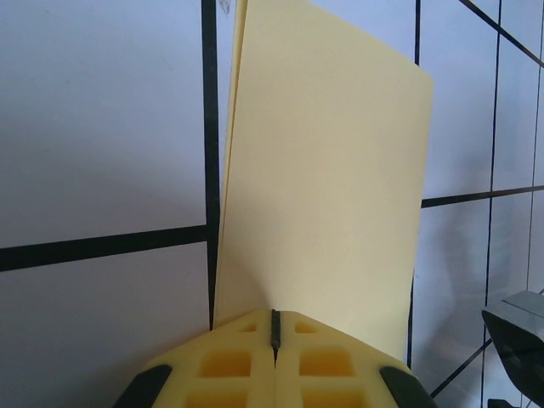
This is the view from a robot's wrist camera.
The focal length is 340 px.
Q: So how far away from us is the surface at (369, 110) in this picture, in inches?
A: It's roughly 4.8 inches from the lens.
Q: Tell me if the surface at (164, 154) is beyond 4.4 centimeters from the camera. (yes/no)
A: yes
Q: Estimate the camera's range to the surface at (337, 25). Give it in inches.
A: Around 4.2 inches.
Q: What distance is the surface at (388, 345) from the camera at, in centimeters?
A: The depth is 14.1 centimeters.
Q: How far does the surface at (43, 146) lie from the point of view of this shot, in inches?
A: 2.3 inches, roughly.
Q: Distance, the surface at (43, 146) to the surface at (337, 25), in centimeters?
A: The distance is about 9.2 centimeters.
